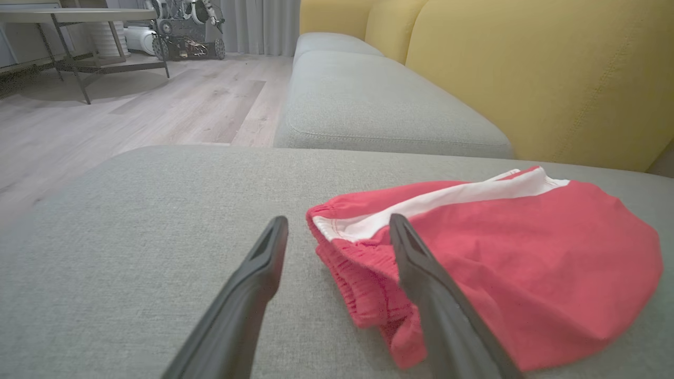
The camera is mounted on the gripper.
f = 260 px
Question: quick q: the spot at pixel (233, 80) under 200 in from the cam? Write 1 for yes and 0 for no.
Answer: 1

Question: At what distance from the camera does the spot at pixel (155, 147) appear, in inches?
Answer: The camera is 15.2 in from the spot at pixel (155, 147).

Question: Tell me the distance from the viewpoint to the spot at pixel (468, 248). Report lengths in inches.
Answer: The spot at pixel (468, 248) sits about 7.6 in away.

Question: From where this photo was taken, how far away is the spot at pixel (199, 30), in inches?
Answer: About 103.0 in from the camera.

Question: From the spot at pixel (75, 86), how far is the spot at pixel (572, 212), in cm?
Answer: That's roughly 257.6 cm.

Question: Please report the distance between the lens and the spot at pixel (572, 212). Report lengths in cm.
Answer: Approximately 24.5 cm.

